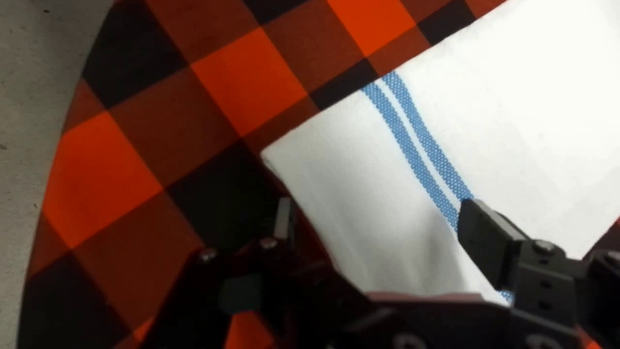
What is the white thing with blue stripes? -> A cloth, likely a kitchen towel
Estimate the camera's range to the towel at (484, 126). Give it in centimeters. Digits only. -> 19.6
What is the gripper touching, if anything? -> The gripper's jaws are at the white cloth with blue stripes, though it's unclear whether they're touching it.
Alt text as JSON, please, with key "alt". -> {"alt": "A black gripper over a white cloth with two blue stripes, lying on an orange and black checked surface."}
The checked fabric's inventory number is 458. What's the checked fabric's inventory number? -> The checked fabric's inventory number is 458.
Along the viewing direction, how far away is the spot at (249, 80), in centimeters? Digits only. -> 16.7
